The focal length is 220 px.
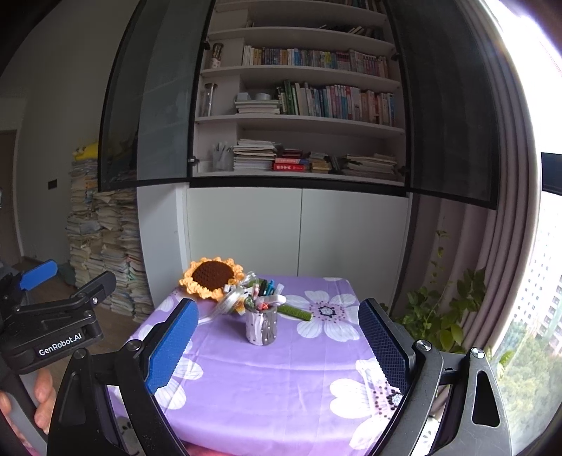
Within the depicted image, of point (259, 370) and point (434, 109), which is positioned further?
point (434, 109)

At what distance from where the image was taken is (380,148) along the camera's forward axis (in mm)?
1122

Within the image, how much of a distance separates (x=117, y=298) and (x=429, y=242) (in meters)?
1.864

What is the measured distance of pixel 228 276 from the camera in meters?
0.645

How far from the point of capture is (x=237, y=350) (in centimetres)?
41.7

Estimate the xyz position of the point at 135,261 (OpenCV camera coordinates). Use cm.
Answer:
(-84.7, 12.9, 106.6)

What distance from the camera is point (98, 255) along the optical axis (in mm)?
1079

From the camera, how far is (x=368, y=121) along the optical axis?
0.935 meters

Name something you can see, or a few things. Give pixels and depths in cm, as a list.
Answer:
- table (281, 386): 33.0 cm
- pen holder (262, 328): 42.5 cm
- green stem (297, 312): 54.3 cm
- crochet sunflower (213, 277): 61.4 cm

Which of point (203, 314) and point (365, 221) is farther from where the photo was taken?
point (365, 221)

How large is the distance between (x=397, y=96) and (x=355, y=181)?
0.569m

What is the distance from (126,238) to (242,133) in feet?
2.860

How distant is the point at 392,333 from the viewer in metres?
0.079

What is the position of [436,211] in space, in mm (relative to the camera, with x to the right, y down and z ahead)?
(704, -128, 779)

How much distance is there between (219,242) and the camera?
3.205 feet

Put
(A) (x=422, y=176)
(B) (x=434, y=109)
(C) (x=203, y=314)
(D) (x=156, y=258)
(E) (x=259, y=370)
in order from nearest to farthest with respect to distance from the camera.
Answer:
(E) (x=259, y=370)
(C) (x=203, y=314)
(B) (x=434, y=109)
(A) (x=422, y=176)
(D) (x=156, y=258)

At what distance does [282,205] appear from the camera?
3.021 feet

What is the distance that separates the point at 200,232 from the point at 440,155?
1.104 metres
